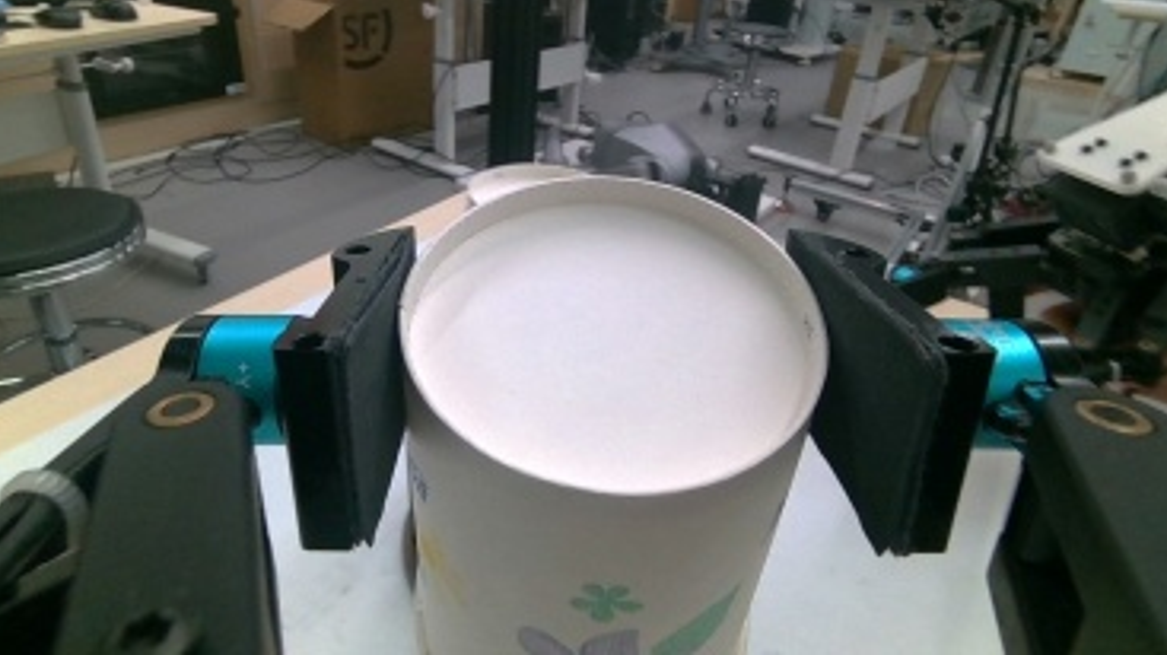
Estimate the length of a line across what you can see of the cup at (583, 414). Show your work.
Physical span ≈ 4.7 cm
Opposite edges: (408, 414), (809, 414)
Apparent span = 809 − 408 = 401 px
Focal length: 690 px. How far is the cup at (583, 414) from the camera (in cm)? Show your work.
Distance from the camera = focal length × physical span ÷ apparent span = 690 × 4.7 ÷ 401 = 8.1 cm
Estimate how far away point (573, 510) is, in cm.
7.1
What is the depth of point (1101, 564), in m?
0.053
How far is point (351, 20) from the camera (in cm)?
239.1
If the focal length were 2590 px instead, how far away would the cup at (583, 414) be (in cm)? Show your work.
Distance from the camera = focal length × physical span ÷ apparent span = 2590 × 4.7 ÷ 401 = 30.4 cm
